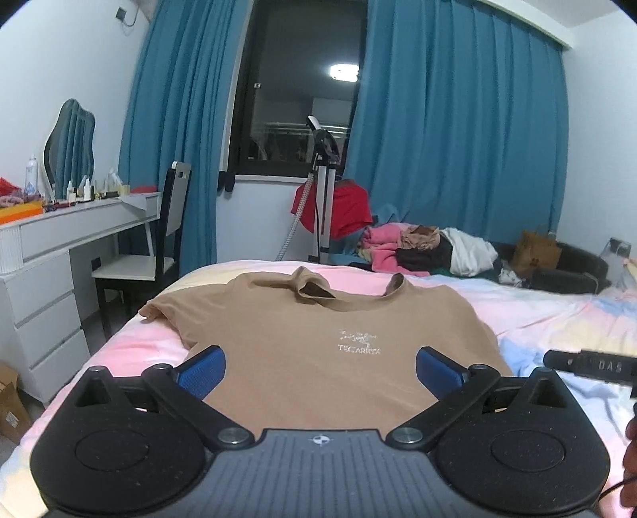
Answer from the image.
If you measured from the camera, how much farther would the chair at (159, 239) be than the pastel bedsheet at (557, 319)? About 657 mm.
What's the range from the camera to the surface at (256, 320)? About 471 mm.
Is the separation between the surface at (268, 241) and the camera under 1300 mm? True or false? False.
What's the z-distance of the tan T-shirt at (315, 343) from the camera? About 440 mm.
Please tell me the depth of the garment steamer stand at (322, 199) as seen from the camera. About 1240 mm.
